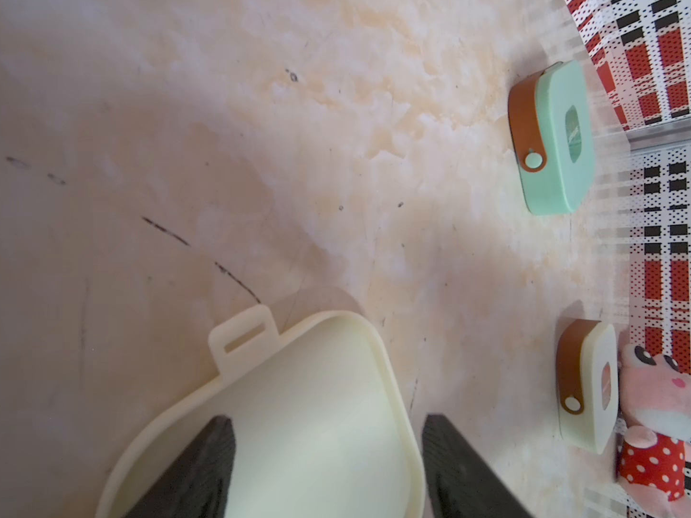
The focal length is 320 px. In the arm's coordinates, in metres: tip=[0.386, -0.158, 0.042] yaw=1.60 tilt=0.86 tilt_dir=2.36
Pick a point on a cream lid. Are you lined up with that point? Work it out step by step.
Cream lid: pixel (301, 365)
Going straight down, the gripper lands at: (280, 407)
Gap right in the image ≈ 0.008 m
Gap up in the image ≈ 0.013 m
Image right, in the arm's axes = (cos(yaw), sin(yaw)) = (cos(1.60), sin(1.60)) = (-0.029, 1.000)
Image up, in the arm's axes = (-sin(yaw), cos(yaw)) = (-1.000, -0.029)
Move = gap right × image right + gap up × image up = 0.008 × (-0.029, 1.000) + 0.013 × (-1.000, -0.029) = (-0.013, 0.008) m
New position = tip + move = (0.386, -0.158) + (-0.013, 0.008) = (0.373, -0.150) m
Distance to move = √((-0.013)² + 0.008²) = 0.015 m
Lined up (within 0.02 m)? 0.015 < 0.02, so yes
